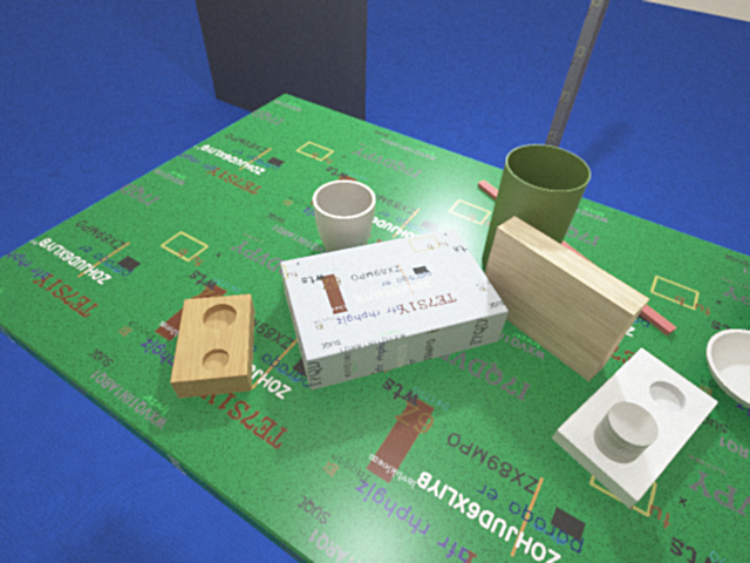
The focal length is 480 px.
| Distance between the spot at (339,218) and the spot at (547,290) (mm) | 205 millimeters |
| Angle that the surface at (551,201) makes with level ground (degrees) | 90° |
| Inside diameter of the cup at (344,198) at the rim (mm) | 59 millimeters |
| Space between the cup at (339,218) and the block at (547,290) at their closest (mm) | 126 millimeters |
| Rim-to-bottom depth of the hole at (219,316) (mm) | 9 millimeters |
